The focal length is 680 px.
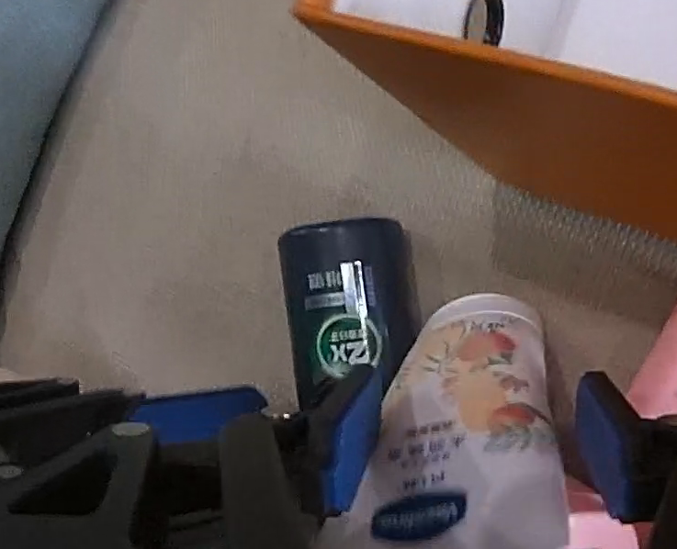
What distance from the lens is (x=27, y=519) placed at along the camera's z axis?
6.9 cm

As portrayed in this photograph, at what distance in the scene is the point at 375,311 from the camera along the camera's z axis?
0.224 m

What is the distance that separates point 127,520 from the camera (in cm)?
7.2

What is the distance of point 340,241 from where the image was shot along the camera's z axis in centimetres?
22.7

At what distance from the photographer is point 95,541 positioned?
6.6cm

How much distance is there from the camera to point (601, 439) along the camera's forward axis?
4.38 inches

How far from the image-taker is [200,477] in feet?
0.305

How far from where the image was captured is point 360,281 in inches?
8.85

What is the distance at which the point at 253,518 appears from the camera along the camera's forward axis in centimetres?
7.4
